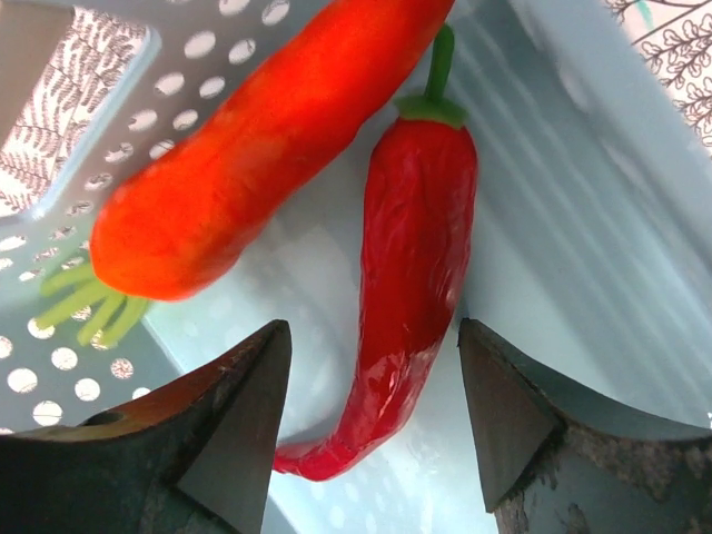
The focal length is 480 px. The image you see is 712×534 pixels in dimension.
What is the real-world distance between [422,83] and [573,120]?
0.042 m

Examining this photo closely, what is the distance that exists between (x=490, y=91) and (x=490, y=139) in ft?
0.041

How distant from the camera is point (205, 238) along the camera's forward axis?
0.137 meters

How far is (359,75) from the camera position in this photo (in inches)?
4.33

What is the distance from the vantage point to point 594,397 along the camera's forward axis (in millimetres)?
84

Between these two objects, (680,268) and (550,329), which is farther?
(550,329)

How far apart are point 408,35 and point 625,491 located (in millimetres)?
96

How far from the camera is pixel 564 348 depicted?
0.469ft

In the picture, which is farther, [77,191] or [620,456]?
[77,191]

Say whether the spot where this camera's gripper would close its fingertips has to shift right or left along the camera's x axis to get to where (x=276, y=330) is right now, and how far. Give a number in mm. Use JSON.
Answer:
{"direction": "left", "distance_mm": 28}

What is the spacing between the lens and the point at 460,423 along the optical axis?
16.8cm

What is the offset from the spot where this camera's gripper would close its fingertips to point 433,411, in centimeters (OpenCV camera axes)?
(2.2, 3.2, 2.2)

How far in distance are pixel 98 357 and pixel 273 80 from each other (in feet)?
0.472

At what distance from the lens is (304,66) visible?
11.1 cm

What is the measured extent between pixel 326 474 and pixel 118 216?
109 millimetres

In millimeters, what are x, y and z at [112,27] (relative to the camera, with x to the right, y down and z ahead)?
(-89, -87, 179)

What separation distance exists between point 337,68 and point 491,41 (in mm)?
45

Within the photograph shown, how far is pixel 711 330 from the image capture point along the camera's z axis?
0.407 feet

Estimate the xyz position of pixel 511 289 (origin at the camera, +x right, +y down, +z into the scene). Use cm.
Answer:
(4.7, 0.7, 14.5)

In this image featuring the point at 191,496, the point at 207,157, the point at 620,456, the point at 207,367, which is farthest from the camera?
the point at 207,157

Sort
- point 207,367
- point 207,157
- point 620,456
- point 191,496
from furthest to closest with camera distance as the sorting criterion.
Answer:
1. point 207,157
2. point 207,367
3. point 191,496
4. point 620,456

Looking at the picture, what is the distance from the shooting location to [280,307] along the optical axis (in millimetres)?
186

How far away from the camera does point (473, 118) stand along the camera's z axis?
13.3 cm

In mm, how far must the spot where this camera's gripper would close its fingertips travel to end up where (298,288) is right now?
42

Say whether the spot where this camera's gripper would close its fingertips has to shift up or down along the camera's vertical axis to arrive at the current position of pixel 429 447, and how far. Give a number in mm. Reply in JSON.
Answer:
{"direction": "down", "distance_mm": 47}

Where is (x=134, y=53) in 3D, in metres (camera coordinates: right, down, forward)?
(-0.081, -0.078, 0.180)
